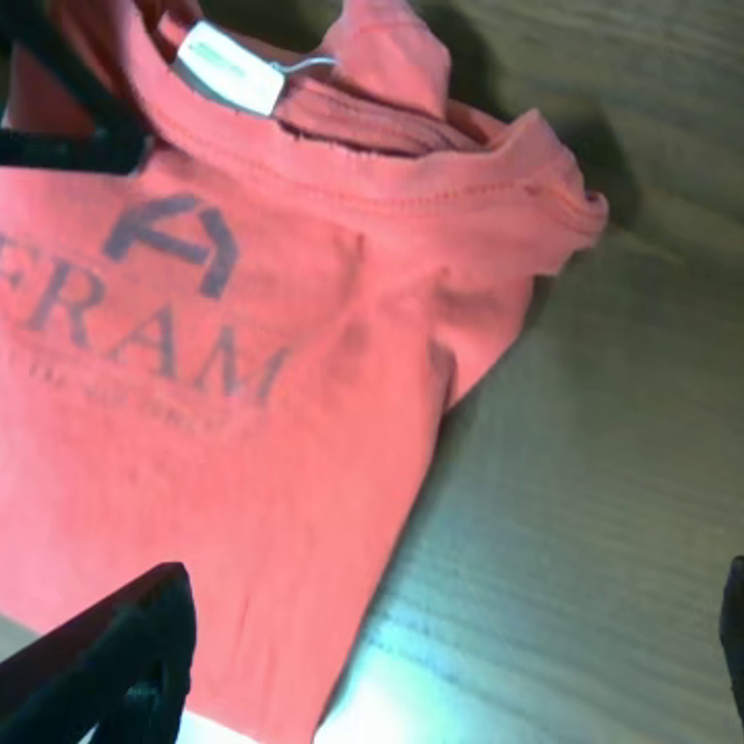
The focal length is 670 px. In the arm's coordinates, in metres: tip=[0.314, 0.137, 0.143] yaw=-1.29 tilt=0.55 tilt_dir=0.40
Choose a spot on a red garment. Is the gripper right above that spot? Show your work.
Red garment: pixel (232, 317)
Where the gripper would land: (483, 512)
Gap right in the image ≈ -0.087 m
Gap up in the image ≈ 0.068 m
Image right, in the arm's axes = (cos(yaw), sin(yaw)) = (cos(-1.29), sin(-1.29)) = (0.277, -0.961)
Image up, in the arm's axes = (-sin(yaw), cos(yaw)) = (0.961, 0.277)
Move = gap right · image right + gap up · image up = -0.087 · (0.277, -0.961) + 0.068 · (0.961, 0.277) = (0.041, 0.102) m
Goal = tip + move = (0.314, 0.137) + (0.041, 0.102) = (0.355, 0.239) m
Distance to move = √(0.041² + 0.102²) = 0.110 m
Lined up (within 0.02 m)? 0.110 ≥ 0.02, so no
